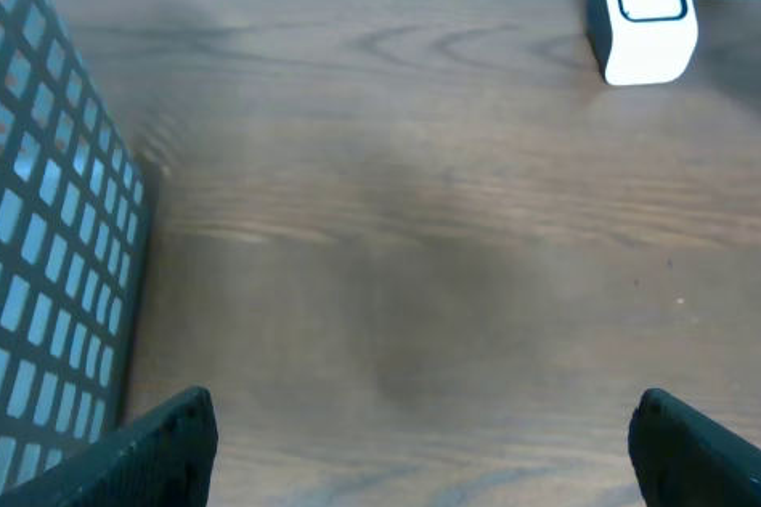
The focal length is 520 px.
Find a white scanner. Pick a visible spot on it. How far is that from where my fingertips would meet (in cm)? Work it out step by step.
Where the fingertips would meet: pixel (415, 417), depth ≈ 9.5 cm
White scanner: pixel (646, 16), depth ≈ 51.3 cm
Ahead = object depth − fingertip depth = 51.3 − 9.5 = 41.8 cm
Right of the fingertips ≈ 22.5 cm
Down from the fingertips ≈ -24.8 cm
Straight-line distance = √(ahead² + right² + down²) = √(41.8² + 22.5² + (-24.8)²) = 53.6 cm
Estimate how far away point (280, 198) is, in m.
0.484
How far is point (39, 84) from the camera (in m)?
0.292
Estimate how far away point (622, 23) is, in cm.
51.1
